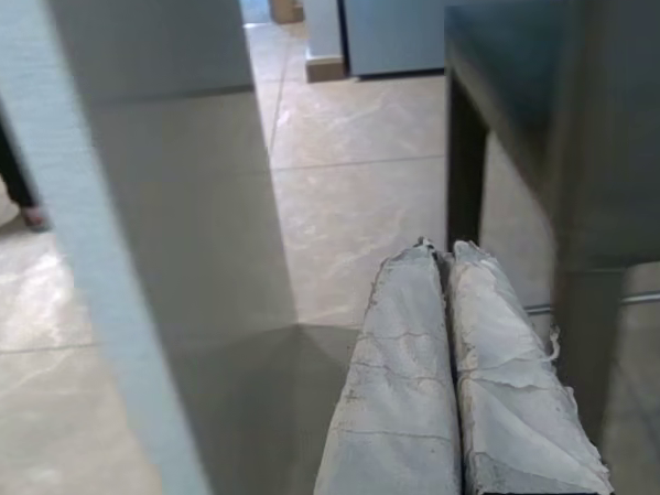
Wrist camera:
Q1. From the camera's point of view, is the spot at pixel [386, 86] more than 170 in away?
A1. no

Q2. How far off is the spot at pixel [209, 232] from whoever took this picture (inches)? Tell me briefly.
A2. It's 25.3 in away.

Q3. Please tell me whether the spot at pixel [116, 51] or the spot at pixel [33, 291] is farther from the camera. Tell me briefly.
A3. It's the spot at pixel [33, 291].

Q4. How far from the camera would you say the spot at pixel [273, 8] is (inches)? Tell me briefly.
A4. Approximately 104.2 in.

